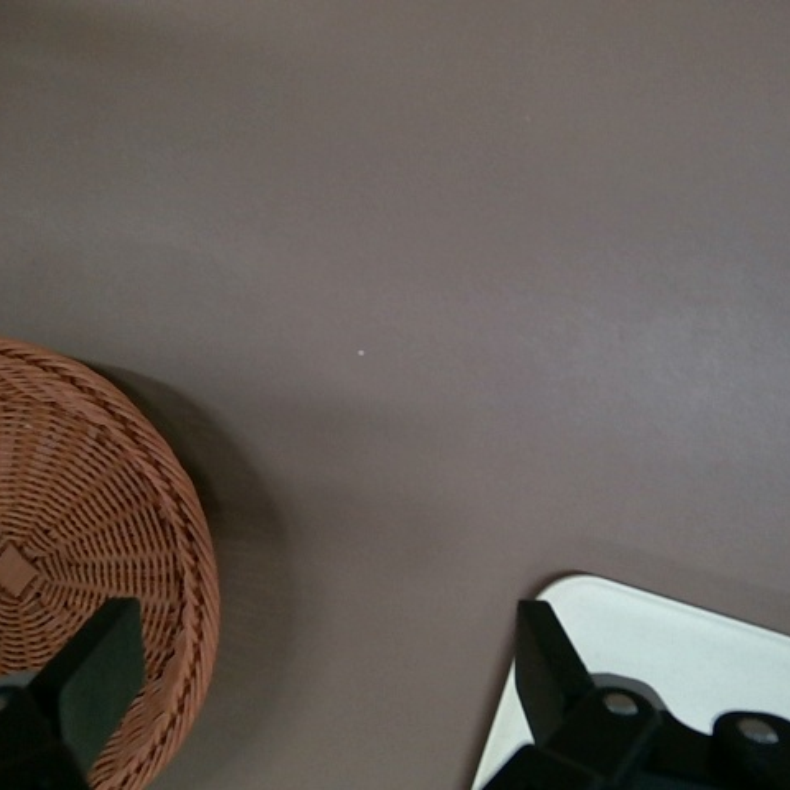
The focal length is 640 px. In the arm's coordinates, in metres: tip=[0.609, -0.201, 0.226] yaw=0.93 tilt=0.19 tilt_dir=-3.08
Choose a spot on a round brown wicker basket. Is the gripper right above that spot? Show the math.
Round brown wicker basket: pixel (7, 560)
Spot straight below the gripper: (404, 481)
Error right in the picture ≈ -0.250 m
Error up in the picture ≈ -0.050 m
Picture right, in the arm's axes = (cos(yaw), sin(yaw)) = (cos(0.93), sin(0.93)) = (0.598, 0.802)
Picture up, in the arm's axes = (-sin(yaw), cos(yaw)) = (-0.802, 0.598)
Move = error right · picture right + error up · picture up = -0.250 · (0.598, 0.802) + (-0.050) · (-0.802, 0.598) = (-0.109, -0.230) m
Target = tip + move = (0.609, -0.201) + (-0.109, -0.230) = (0.500, -0.431) m
Length of the move = √((-0.109)² + (-0.230)²) = 0.255 m
Lined up (within 0.02 m)? 0.255 ≥ 0.02, so no
